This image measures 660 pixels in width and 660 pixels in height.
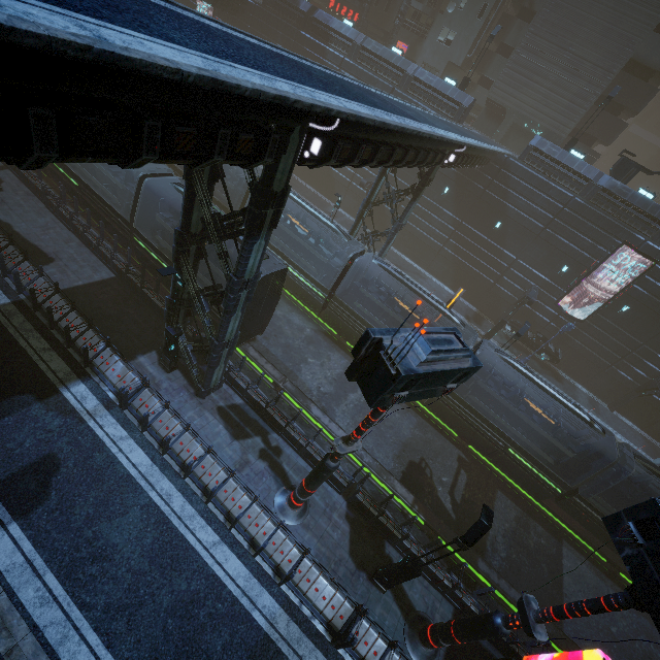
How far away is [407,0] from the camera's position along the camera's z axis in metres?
35.2

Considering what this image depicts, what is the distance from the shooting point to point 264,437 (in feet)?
46.8

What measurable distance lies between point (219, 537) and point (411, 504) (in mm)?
8729

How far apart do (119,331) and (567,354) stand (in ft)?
116

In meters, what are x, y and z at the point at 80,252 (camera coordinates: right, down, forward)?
(-13.02, -4.07, 17.25)

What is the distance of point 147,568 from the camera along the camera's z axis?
9844 millimetres

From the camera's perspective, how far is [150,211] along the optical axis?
17188 millimetres

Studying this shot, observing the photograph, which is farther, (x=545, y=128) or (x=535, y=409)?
(x=545, y=128)

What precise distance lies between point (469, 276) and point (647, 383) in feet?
55.2

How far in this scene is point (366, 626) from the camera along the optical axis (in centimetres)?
1046

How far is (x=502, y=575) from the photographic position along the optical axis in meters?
15.5

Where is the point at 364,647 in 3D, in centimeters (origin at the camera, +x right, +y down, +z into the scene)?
(108, 989, 1029)

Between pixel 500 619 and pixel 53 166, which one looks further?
pixel 53 166

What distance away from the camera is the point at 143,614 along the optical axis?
9164 mm

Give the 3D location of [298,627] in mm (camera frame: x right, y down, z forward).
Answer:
(-984, 9304, 10320)

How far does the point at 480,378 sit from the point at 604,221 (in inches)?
730

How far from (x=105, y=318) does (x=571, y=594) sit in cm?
2614

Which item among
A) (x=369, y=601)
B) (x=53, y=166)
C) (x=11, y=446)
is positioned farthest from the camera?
(x=53, y=166)

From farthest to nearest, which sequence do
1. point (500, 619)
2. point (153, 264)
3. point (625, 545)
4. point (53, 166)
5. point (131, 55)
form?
point (53, 166) → point (153, 264) → point (500, 619) → point (625, 545) → point (131, 55)

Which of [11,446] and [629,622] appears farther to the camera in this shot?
[629,622]

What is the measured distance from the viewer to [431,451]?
19094 mm

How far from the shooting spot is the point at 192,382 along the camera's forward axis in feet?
48.2

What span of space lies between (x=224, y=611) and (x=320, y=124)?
1399 cm
